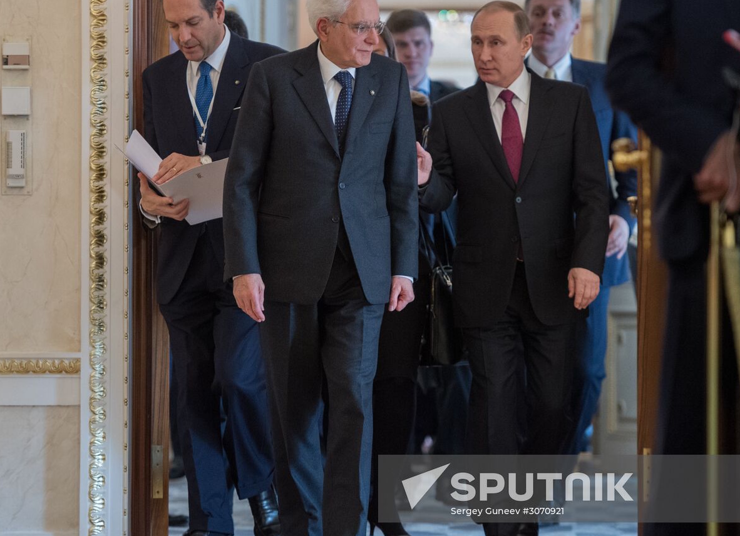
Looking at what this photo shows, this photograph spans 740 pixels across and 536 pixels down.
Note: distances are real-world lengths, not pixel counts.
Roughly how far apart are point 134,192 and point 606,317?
2010 millimetres

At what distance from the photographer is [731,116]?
4.02 m

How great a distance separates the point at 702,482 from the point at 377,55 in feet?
11.7

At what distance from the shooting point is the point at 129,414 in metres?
8.04

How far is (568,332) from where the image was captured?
7700mm

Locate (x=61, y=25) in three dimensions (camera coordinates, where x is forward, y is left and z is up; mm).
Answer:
(8095, 1066, 839)

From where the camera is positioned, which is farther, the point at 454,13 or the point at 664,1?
the point at 454,13

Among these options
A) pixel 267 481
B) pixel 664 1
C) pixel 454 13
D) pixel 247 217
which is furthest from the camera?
pixel 454 13

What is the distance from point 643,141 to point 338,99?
2189 millimetres

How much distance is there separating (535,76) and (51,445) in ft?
6.86

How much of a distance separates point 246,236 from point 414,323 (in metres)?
1.37

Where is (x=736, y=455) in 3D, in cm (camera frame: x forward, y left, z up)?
(404, -63, -32)

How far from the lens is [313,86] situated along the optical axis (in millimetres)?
7082

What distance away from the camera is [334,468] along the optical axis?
22.7 feet

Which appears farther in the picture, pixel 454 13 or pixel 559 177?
pixel 454 13

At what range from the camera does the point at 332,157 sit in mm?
7039

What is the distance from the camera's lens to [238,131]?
7.13m

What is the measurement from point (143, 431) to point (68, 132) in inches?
41.9

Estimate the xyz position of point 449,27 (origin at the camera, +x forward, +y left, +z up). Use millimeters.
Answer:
(22462, -765, 2309)

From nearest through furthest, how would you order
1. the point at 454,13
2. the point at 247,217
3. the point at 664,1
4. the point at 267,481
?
1. the point at 664,1
2. the point at 247,217
3. the point at 267,481
4. the point at 454,13

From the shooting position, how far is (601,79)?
9.32 m

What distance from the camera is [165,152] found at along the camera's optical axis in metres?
7.98
